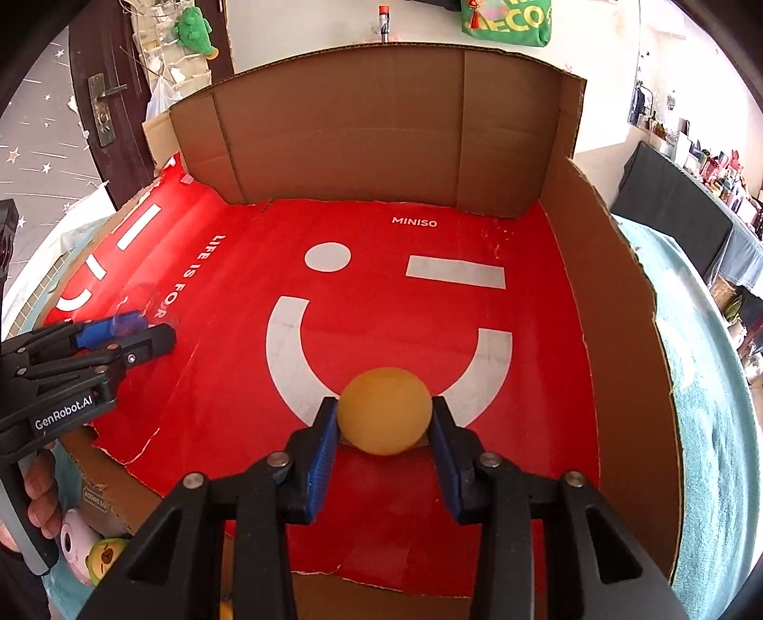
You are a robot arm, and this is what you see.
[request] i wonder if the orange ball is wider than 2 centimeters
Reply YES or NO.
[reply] YES
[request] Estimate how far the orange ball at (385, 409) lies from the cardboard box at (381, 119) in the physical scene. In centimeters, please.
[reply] 19.8 centimeters
